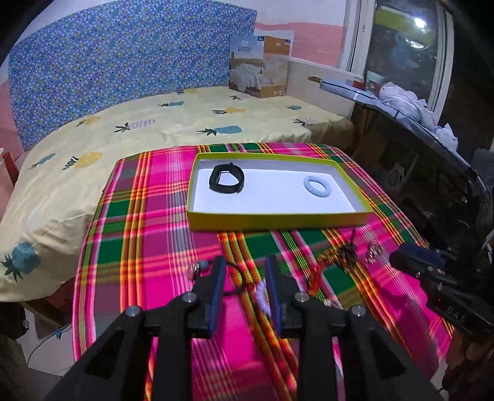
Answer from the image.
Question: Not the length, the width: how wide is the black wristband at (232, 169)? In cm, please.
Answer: 5.5 cm

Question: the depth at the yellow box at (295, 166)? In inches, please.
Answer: 14.0 in

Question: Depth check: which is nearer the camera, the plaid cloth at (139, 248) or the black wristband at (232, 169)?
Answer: the plaid cloth

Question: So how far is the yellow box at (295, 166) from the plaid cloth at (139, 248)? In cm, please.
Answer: 30.6 cm

